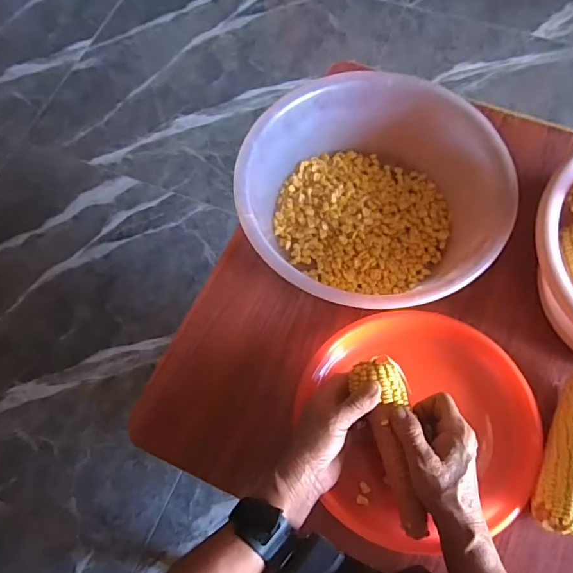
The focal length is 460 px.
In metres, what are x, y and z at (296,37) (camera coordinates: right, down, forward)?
(0.021, -0.661, 1.408)

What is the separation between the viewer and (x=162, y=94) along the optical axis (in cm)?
130.3

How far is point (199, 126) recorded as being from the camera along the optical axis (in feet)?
4.096

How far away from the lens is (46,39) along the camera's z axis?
136.1 cm

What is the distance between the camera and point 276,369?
1.651 ft

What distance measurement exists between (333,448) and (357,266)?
0.226 m

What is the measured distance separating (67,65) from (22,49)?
0.147m

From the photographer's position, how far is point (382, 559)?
0.425 meters

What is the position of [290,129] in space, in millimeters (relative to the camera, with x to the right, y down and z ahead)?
(3, -173, 573)

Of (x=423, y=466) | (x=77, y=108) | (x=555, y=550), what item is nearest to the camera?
(x=423, y=466)

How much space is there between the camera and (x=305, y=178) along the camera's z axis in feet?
1.961

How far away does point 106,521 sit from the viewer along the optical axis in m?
0.825

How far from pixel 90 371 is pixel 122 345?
8.8cm

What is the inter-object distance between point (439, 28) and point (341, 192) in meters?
1.080

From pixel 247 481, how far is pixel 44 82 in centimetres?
127.0

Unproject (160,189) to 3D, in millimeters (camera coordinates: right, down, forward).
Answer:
(-306, -220, 1159)

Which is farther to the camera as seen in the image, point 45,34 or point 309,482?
point 45,34

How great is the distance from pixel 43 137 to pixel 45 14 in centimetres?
42.7

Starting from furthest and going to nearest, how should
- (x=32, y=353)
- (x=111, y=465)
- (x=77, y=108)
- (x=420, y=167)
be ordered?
(x=77, y=108), (x=32, y=353), (x=111, y=465), (x=420, y=167)

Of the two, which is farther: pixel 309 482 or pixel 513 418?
pixel 513 418

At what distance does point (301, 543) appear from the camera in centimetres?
36.2

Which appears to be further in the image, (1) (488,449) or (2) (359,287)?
(2) (359,287)

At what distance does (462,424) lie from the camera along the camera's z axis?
39.8cm
